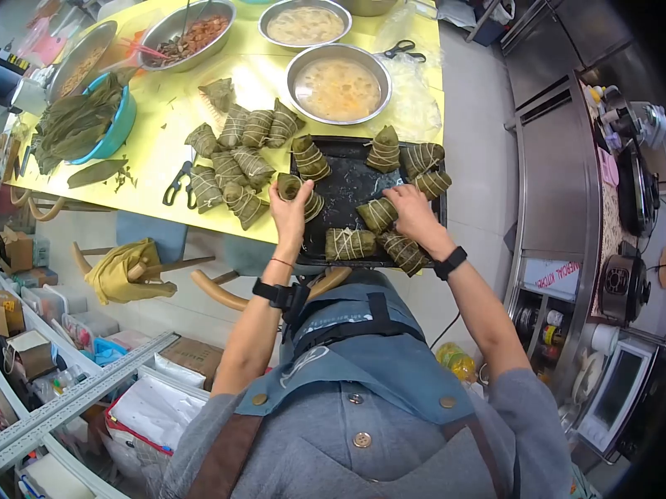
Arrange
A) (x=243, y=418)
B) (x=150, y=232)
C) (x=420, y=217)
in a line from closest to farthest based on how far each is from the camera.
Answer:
(x=243, y=418) < (x=420, y=217) < (x=150, y=232)

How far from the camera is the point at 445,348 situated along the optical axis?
132.4 cm

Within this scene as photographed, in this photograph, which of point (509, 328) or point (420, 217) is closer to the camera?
point (509, 328)

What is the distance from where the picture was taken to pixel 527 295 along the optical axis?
43.39 inches

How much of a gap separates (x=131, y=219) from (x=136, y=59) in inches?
24.17

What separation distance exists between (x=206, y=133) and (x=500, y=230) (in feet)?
5.370

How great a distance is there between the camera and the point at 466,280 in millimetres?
339

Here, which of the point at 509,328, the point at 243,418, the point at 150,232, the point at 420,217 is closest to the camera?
the point at 243,418

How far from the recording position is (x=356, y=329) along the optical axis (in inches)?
14.63

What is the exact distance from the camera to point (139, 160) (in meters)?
0.530

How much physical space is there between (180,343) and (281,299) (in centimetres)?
126.0

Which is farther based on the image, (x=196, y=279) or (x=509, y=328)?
(x=196, y=279)

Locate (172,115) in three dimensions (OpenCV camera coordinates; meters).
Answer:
(-0.430, -0.375, 0.528)

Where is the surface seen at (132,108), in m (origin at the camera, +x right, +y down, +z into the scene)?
(-0.552, -0.405, 0.470)

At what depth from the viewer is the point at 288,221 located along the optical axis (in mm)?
406

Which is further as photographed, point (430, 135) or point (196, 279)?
point (196, 279)

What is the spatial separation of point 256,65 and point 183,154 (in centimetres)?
30.7

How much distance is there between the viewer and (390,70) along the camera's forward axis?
511 millimetres

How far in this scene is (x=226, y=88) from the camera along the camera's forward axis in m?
0.486

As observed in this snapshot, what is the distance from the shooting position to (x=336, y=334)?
37.1 centimetres

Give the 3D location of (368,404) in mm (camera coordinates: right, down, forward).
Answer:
(35, 138, 197)

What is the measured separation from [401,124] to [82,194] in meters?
0.976

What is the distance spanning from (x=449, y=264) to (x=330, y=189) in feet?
1.023
